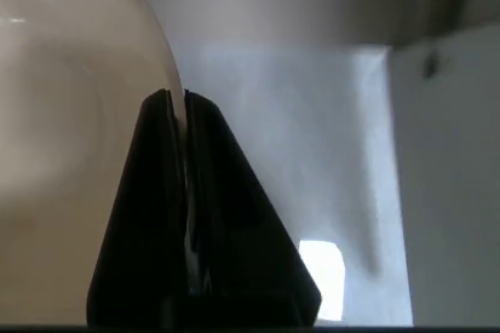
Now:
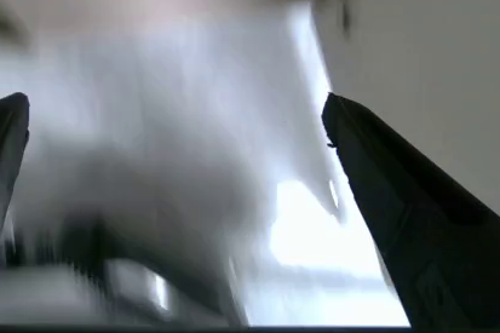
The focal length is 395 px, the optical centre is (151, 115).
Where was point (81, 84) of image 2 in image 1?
hidden
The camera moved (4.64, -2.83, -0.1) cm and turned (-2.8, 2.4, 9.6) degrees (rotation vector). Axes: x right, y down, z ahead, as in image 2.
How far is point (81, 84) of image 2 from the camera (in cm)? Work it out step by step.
Match in image 1: hidden, so can't triangulate
Depth: about 67.7 cm
